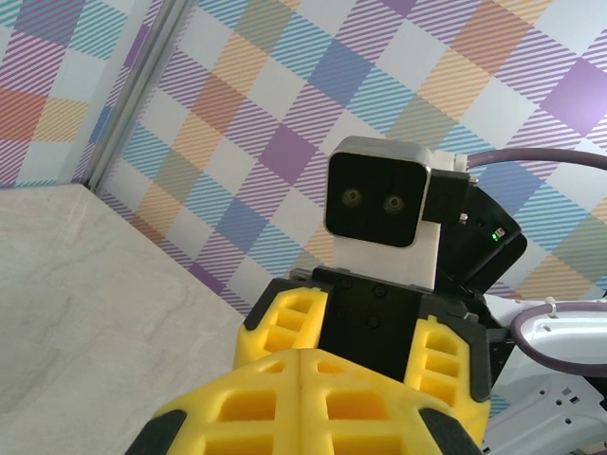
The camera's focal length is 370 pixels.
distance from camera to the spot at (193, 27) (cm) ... 72.9
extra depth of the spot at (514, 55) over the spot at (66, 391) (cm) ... 19.8
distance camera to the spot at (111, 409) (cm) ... 42.5
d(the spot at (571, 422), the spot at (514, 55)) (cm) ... 54.4
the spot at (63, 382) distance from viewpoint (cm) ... 41.7
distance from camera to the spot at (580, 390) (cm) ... 38.3
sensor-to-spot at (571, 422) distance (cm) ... 37.8
